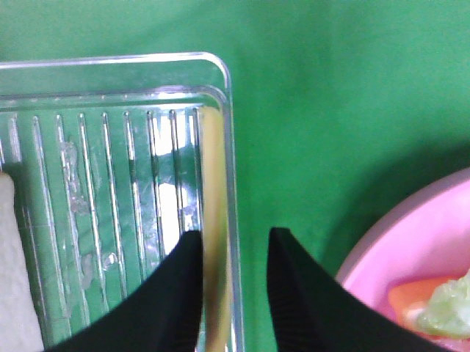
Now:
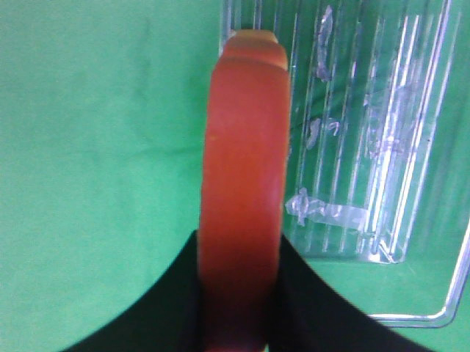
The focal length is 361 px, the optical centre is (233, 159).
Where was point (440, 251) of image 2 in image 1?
out of view
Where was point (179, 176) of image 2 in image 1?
out of view
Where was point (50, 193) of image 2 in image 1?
out of view
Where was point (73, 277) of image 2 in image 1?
out of view
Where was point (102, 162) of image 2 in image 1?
out of view
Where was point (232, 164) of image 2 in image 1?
out of view
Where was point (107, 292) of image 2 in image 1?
out of view
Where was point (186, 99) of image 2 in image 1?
out of view
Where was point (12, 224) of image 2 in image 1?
out of view
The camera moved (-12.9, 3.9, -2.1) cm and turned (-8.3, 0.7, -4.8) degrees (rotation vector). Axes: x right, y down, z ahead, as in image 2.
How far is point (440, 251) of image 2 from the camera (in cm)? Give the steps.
In image 1: out of view, so can't triangulate
Estimated depth ≈ 24.4 cm
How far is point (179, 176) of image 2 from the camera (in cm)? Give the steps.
In image 1: out of view, so can't triangulate
Estimated depth ≈ 22.5 cm
